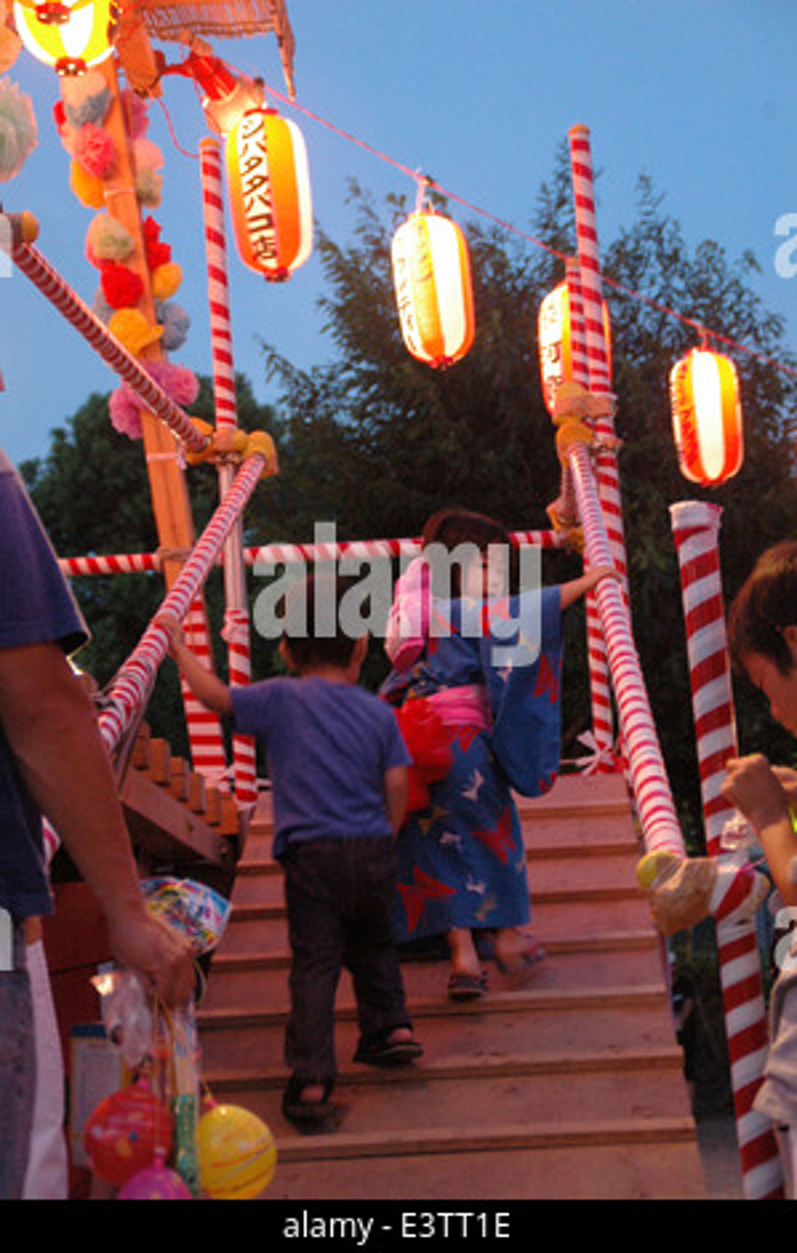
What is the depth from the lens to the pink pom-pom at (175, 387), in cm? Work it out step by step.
Edges: (150, 360), (192, 405)
Physical size across the line of sight ≈ 27.0 cm
Size in the image = √((192 - 150)² + (405 - 360)²) = 62 px
Focal length ≈ 1540 px
Depth = focal length · physical size / size in the image = 1540 · 27.0 / 62 = 670.6 cm
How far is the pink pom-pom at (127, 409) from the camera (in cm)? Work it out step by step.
Edges: (125, 385), (124, 436)
Physical size across the line of sight ≈ 22.9 cm
Size in the image = √((125 - 124)² + (436 - 385)²) = 51 px
Depth = focal length · physical size / size in the image = 1540 · 22.9 / 51 = 691.5 cm
